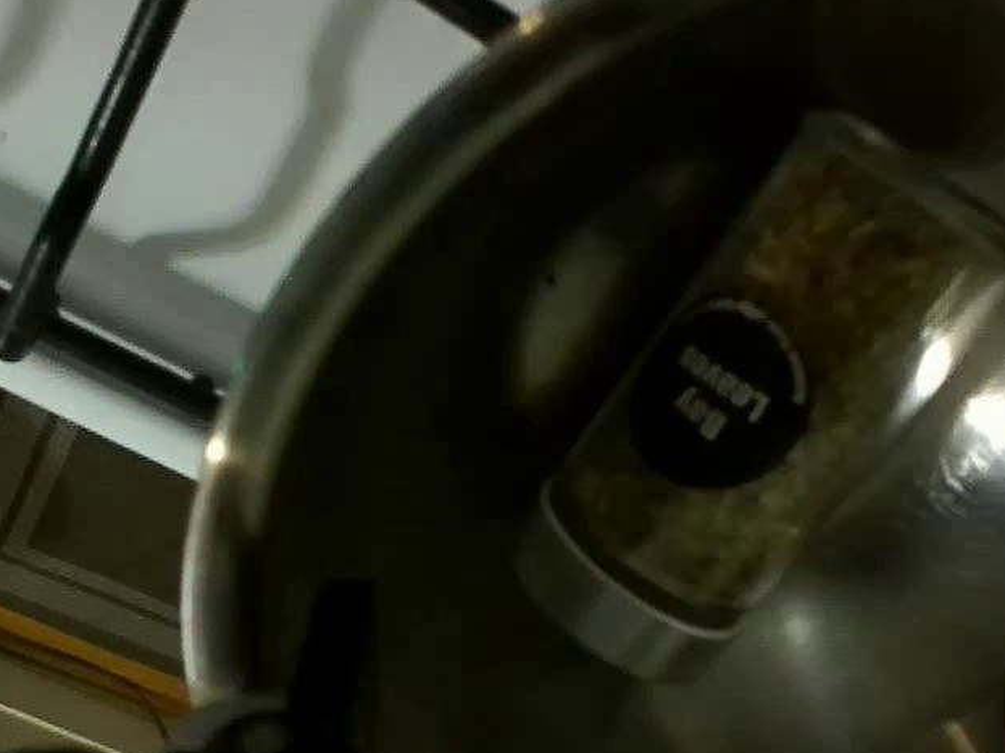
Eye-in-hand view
Q: Give me the width of the spice bottle, please. [mm]
A: 41
Q: What length does the spice bottle have (mm)?
A: 92
